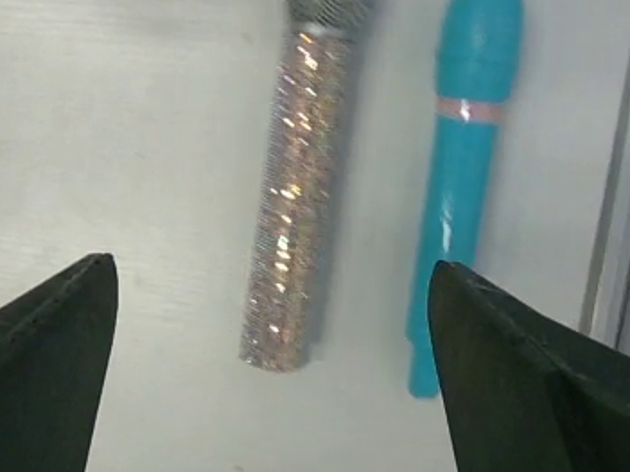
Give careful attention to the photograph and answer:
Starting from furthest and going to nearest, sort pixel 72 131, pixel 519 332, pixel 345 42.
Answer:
pixel 72 131, pixel 345 42, pixel 519 332

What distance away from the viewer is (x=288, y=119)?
0.371 meters

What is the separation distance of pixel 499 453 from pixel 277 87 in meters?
0.292

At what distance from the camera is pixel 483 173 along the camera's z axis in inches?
15.20

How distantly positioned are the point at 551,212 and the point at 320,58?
0.555ft

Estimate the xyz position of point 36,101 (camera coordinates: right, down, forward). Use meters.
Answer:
(-0.161, -0.077, 0.396)

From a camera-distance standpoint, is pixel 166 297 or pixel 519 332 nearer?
pixel 519 332

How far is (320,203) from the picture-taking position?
382 mm

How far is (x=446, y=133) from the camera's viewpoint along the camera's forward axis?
14.89 inches

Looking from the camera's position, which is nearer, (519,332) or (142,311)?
(519,332)

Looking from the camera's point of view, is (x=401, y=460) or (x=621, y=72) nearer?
(x=621, y=72)

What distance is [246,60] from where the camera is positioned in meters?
0.395

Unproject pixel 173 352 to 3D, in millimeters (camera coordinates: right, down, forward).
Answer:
(-87, 71, 433)

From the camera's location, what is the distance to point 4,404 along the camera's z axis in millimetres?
91

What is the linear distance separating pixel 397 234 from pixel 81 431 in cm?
31.0

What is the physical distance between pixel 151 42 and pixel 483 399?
331 millimetres

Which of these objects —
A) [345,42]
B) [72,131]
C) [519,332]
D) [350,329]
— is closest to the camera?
[519,332]

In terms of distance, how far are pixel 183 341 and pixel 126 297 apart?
0.145 feet

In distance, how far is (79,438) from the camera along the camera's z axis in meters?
0.127

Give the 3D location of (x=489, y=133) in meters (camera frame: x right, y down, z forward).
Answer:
(0.093, -0.055, 0.378)

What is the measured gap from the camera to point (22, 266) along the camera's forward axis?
0.418 m

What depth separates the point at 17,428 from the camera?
96mm

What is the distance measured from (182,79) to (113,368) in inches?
7.11
